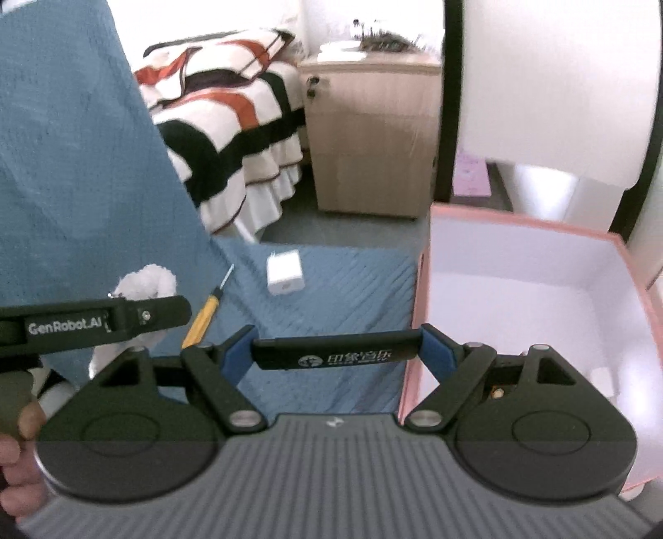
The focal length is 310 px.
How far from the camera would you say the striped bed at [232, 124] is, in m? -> 0.658 meters.
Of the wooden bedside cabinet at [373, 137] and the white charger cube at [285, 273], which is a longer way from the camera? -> The wooden bedside cabinet.
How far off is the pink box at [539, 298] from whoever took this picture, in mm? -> 401 millimeters.
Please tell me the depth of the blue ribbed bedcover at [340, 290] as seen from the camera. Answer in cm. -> 44.5 centimeters.
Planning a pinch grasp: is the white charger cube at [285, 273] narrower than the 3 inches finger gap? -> Yes.
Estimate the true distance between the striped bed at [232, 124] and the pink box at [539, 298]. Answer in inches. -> 28.8 inches.
